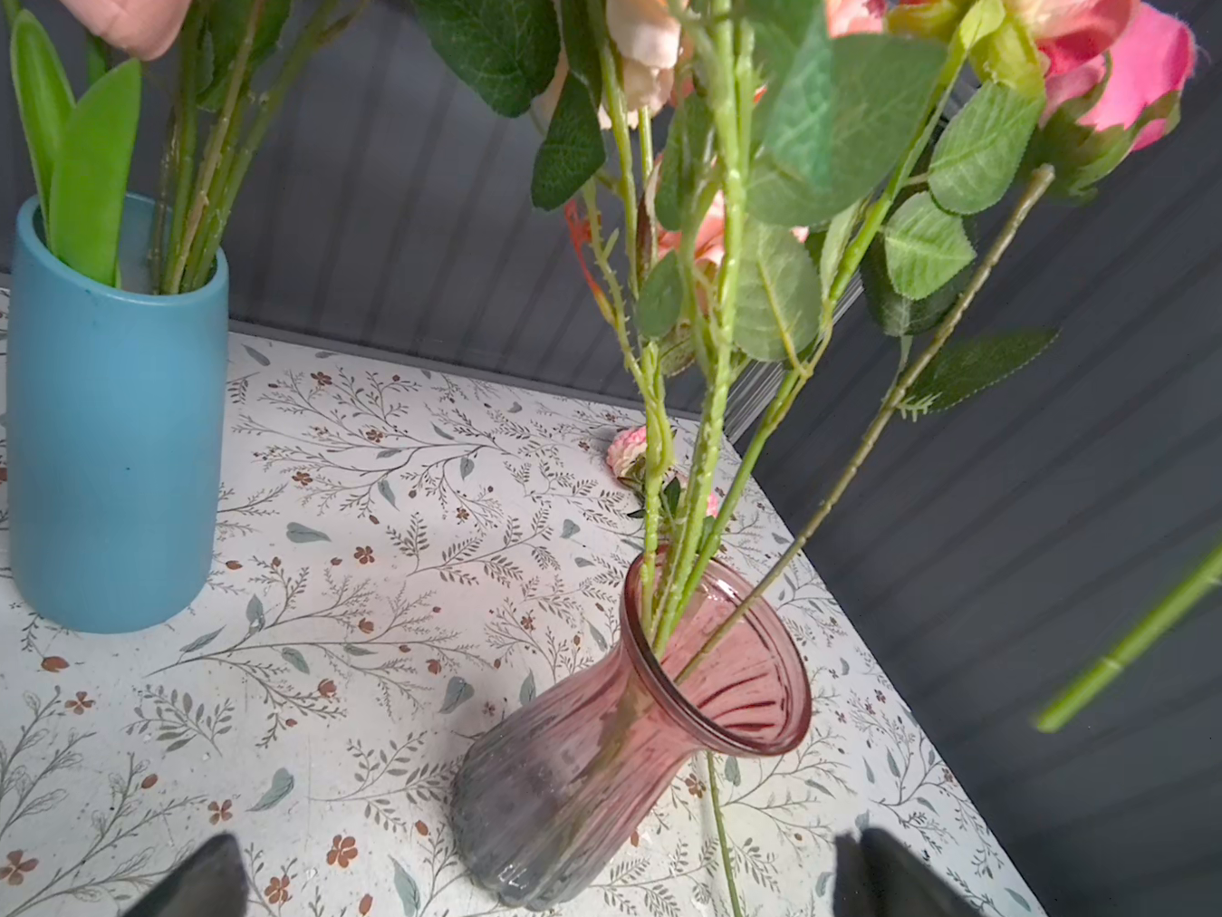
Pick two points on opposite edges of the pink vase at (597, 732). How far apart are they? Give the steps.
Real size ~ 21.8 cm
Edges: (454, 829), (775, 613)
Apparent size = sqrt((775 - 454)**2 + (829 - 613)**2) = 387 px
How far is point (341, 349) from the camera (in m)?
0.618
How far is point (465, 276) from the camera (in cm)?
65.6
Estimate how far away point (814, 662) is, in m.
0.673
